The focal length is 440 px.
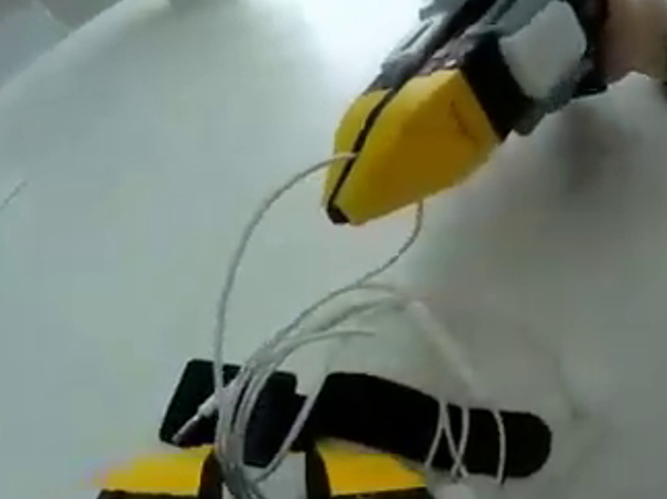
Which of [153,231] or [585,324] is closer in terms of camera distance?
[585,324]

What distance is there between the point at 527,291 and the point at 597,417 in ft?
0.178

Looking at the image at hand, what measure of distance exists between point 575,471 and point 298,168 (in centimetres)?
18.9

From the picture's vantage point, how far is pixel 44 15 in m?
1.004

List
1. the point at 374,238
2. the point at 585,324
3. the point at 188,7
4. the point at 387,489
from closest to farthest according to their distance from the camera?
the point at 387,489
the point at 585,324
the point at 374,238
the point at 188,7

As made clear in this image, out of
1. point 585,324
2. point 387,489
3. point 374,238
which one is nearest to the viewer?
point 387,489

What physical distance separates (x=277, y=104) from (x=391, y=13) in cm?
19.1

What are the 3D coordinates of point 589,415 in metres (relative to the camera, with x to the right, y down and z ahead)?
(0.084, 0.051, 0.115)

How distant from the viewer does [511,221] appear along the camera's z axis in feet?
0.574

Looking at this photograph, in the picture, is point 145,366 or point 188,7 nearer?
point 145,366

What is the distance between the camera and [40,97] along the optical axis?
1.635ft

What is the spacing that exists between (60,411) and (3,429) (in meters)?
0.037

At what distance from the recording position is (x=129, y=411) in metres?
0.144

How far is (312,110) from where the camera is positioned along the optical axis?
26.9 cm

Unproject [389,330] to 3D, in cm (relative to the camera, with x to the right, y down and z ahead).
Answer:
(2.0, 2.8, 15.1)

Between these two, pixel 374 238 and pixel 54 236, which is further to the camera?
pixel 54 236

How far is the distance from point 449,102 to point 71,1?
263.7 cm

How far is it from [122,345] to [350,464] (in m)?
0.117

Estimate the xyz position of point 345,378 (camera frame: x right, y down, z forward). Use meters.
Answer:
(0.005, 0.042, 0.140)

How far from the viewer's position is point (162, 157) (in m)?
0.269

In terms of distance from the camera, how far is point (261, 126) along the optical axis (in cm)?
26.8

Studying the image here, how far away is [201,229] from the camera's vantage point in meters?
0.208

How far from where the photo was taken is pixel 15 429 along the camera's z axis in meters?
0.141
